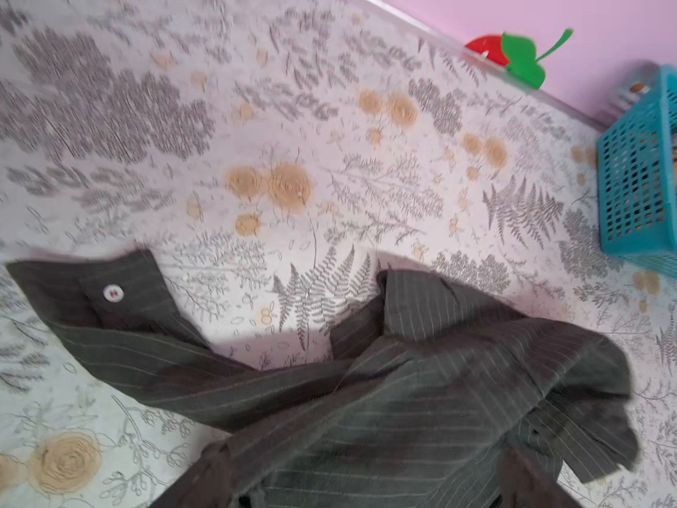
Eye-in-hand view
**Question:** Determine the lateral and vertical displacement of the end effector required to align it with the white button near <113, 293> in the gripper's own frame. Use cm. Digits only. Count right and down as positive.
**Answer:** [-19.1, +2.1]

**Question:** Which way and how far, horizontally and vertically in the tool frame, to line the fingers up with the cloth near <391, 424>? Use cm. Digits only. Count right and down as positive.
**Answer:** [+2.3, +12.4]

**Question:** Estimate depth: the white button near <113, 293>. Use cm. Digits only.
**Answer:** 23.2

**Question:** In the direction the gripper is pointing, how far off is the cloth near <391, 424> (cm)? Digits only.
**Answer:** 11.8

